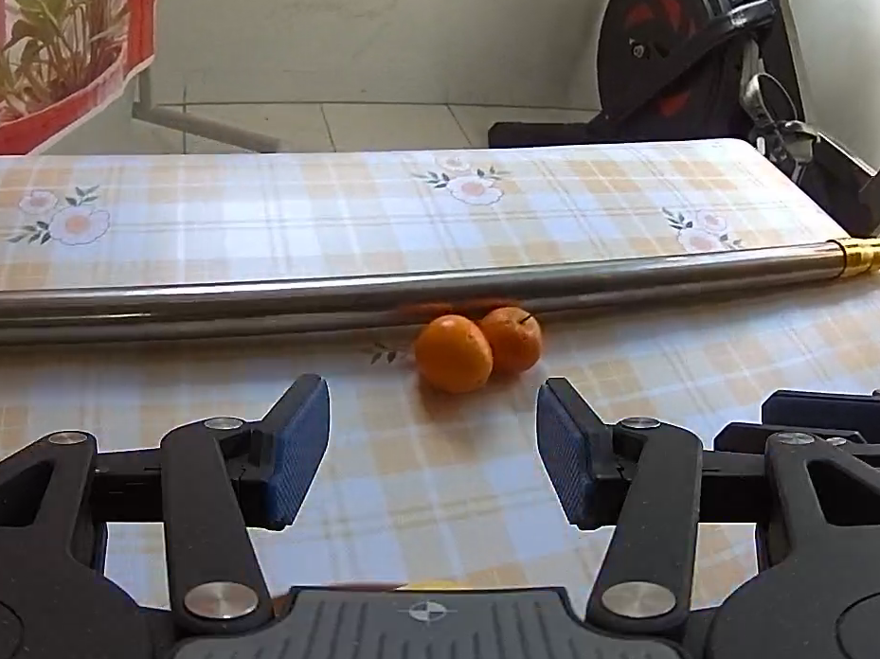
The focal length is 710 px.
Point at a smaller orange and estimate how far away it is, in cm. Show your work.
Pixel: (513, 334)
Opposite edges: (502, 307), (526, 370)
Size in the image = √((526 − 502)² + (370 − 307)²) = 67 px
Actual size ≈ 3.5 cm
Depth = focal length × actual size ÷ size in the image = 710 × 3.5 ÷ 67 = 37.1 cm
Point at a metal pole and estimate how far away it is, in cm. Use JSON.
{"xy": [329, 304], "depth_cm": 35.5}
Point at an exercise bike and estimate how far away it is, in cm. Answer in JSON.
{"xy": [697, 56], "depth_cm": 117.9}
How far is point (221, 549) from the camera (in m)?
0.068
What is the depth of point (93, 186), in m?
0.432
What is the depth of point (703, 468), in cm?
9.3
